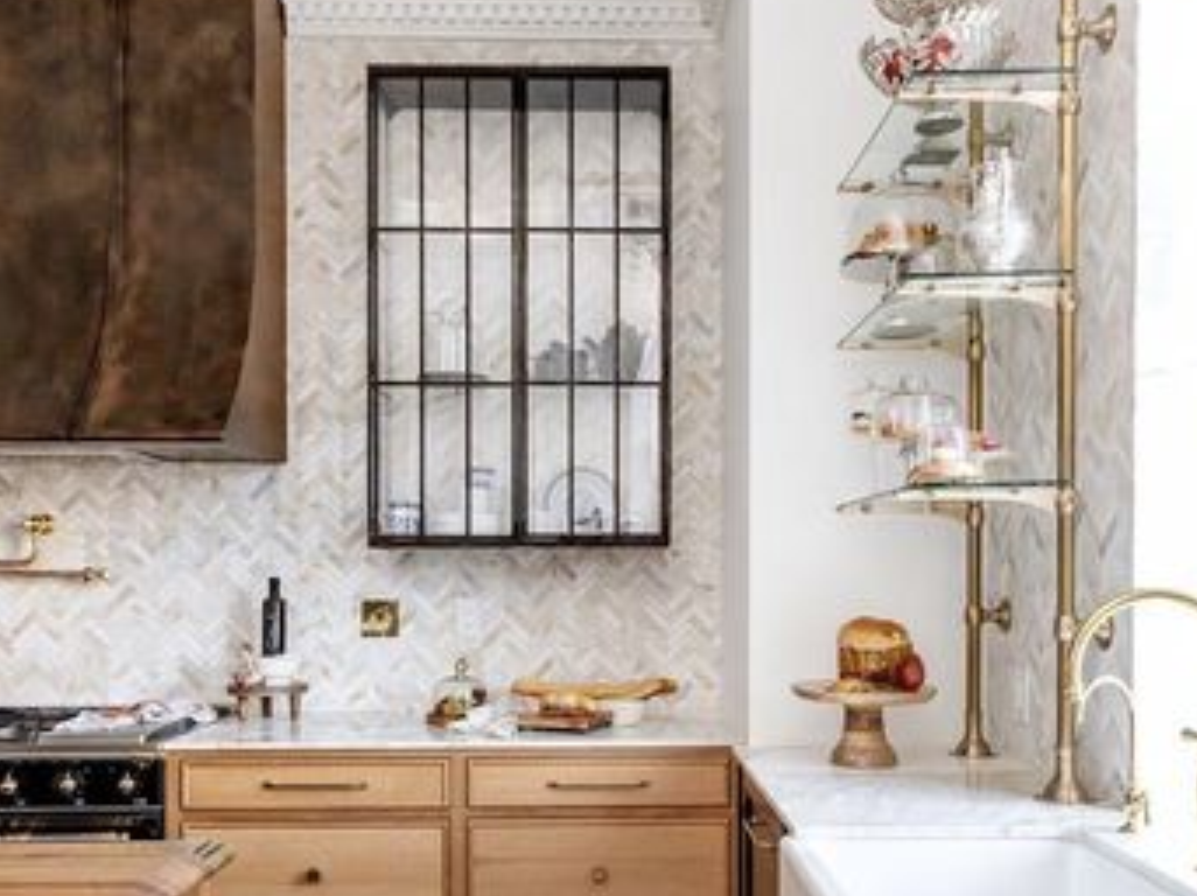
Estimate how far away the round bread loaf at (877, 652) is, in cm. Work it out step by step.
Opposite edges: (836, 656), (918, 656)
Physical span ≈ 17.0 cm
Apparent span = 918 - 836 = 82 px
Focal length ≈ 1440 px
Distance from the camera = focal length × physical span / apparent span = 1440 × 17.0 / 82 = 298.5 cm
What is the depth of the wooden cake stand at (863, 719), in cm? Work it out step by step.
Opposite edges: (792, 687), (934, 697)
Physical span ≈ 29.2 cm
Apparent span = √((934 - 792)² + (697 - 687)²) = 142 px
Distance from the camera = focal length × physical span / apparent span = 1440 × 29.2 / 142 = 296.1 cm
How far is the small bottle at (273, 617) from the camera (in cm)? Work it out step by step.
Opposite edges: (273, 575), (273, 659)
Physical span ≈ 23.1 cm
Apparent span = 659 - 575 = 84 px
Distance from the camera = focal length × physical span / apparent span = 1440 × 23.1 / 84 = 396.0 cm
